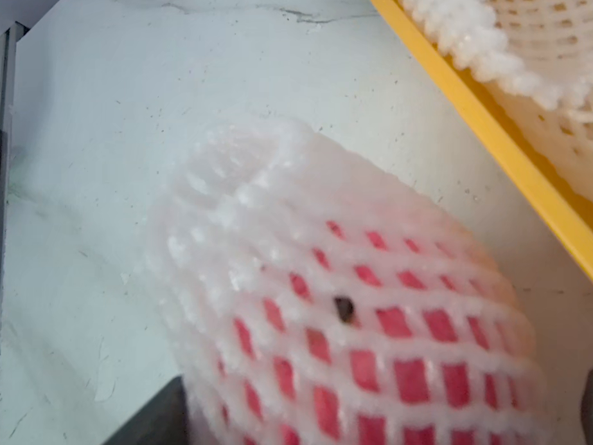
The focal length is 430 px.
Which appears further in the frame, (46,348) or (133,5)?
(133,5)

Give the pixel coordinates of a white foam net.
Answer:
[350, 341]

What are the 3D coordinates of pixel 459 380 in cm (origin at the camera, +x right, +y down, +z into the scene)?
(2.9, 2.5, 7.6)

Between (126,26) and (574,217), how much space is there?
1.404ft

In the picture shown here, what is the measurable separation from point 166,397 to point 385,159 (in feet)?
0.417

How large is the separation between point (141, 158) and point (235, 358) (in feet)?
0.842

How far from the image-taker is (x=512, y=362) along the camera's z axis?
0.081 meters

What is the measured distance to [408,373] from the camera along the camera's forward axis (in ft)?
0.244

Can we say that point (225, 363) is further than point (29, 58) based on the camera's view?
No

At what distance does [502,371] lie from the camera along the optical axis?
0.079m

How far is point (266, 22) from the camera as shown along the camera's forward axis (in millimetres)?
286

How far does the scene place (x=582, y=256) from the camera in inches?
3.00

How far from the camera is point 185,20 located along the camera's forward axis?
0.352m

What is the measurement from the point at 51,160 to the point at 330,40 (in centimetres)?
26.1

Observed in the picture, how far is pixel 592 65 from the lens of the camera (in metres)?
0.092

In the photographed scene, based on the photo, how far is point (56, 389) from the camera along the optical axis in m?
0.276

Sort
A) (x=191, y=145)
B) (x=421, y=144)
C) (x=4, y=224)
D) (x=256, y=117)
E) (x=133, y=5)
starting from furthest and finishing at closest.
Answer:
(x=133, y=5) > (x=4, y=224) > (x=191, y=145) > (x=256, y=117) > (x=421, y=144)

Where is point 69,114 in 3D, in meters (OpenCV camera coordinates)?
(-0.187, -0.089, 0.404)
